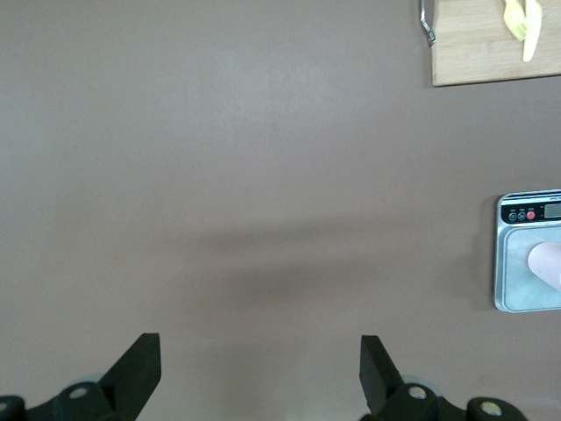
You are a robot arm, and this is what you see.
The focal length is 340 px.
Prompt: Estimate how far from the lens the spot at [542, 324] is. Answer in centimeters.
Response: 59.8 cm

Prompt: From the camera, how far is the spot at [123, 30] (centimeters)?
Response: 50.6 cm

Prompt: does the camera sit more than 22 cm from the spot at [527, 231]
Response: yep

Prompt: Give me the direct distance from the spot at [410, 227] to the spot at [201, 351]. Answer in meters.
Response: 0.423 m

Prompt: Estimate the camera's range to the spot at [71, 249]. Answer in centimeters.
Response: 56.7 cm

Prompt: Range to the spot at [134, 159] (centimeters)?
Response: 54.1 cm

